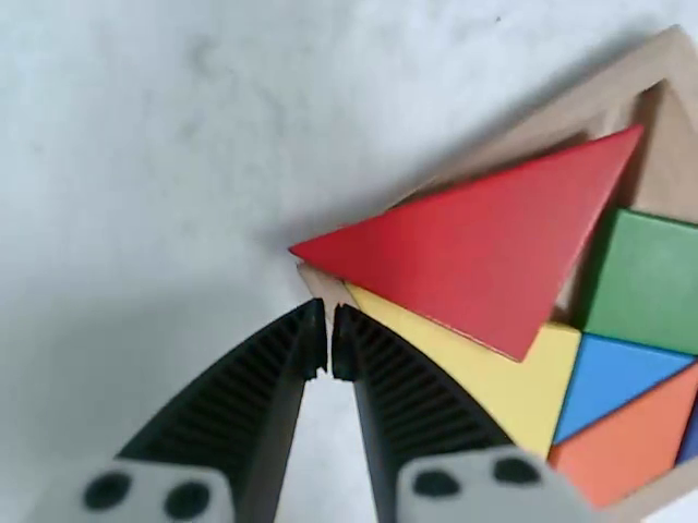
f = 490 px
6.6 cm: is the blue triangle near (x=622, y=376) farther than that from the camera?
yes
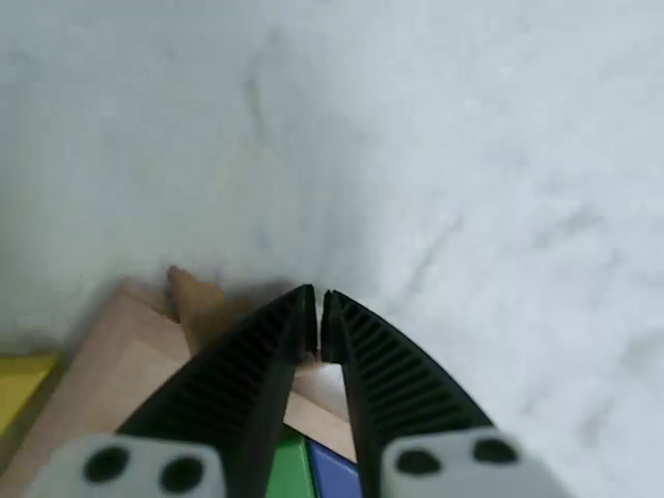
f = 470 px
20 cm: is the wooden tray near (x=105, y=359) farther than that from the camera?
no
